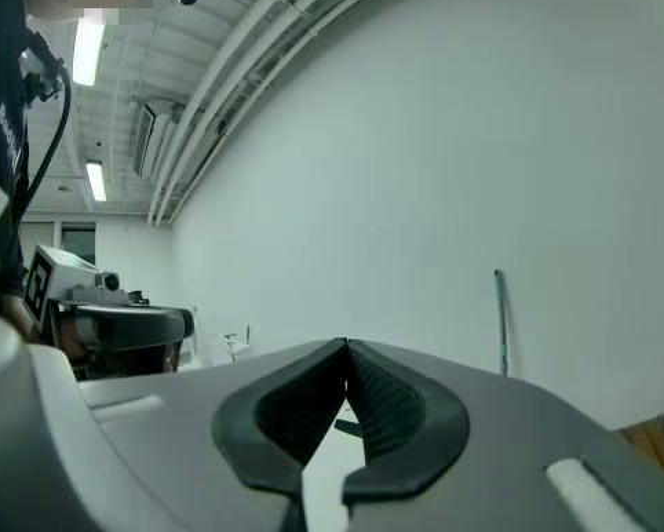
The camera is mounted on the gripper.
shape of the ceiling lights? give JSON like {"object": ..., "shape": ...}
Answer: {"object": "ceiling lights", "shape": "long rectangle"}
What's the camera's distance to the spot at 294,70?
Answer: about 108.4 centimeters
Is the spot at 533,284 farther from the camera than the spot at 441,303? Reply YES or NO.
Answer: NO
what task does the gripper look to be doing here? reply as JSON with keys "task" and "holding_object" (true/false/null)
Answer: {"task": "unclear, no obvious manipulation in progress", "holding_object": null}
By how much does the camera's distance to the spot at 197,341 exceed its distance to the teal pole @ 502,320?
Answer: about 107.3 centimeters
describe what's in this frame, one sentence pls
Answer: A wrist-camera view of dark gripper fingers over a grey surface, in a white-walled room with overhead pipes and strip lights, a thin pole against the wall, and some equipment and part of a person on the left.
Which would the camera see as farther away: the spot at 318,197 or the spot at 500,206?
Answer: the spot at 318,197
